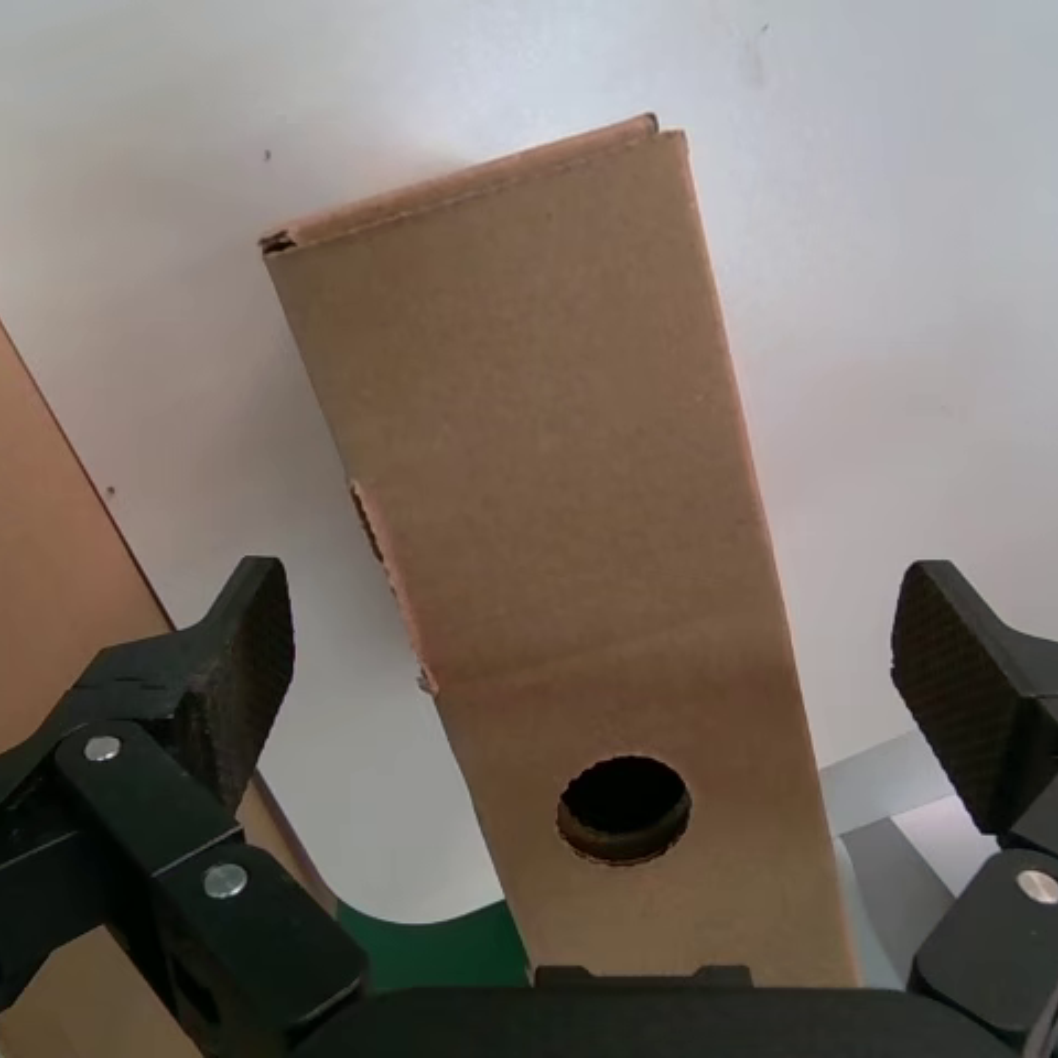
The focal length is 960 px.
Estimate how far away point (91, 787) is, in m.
0.099
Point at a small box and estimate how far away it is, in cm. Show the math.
Position in the image: (549, 461)
Edges: (415, 649), (770, 543)
Span in pixels = sqrt((770 - 415)^2 + (649 - 543)^2) = 370 px
True span ≈ 5.1 cm
Distance = focal length * true span / span in pixels = 960 * 5.1 / 370 = 13.2 cm
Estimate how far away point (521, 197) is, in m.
0.111
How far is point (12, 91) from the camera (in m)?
0.310
